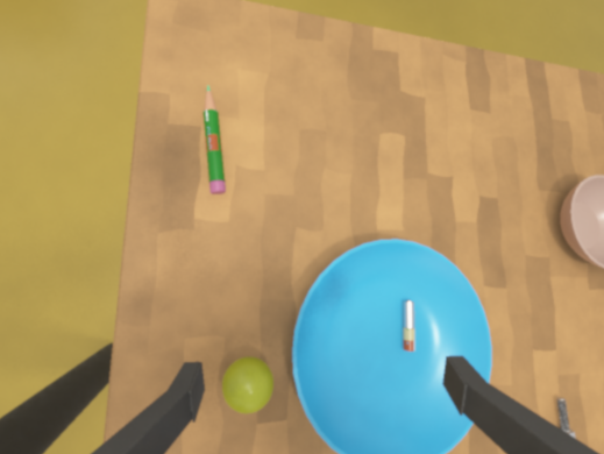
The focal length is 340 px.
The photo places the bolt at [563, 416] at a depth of fourteen inches.
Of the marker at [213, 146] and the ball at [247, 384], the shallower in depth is the ball.
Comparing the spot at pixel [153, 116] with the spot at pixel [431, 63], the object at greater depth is the spot at pixel [431, 63].
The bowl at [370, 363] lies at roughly twelve inches from the camera.
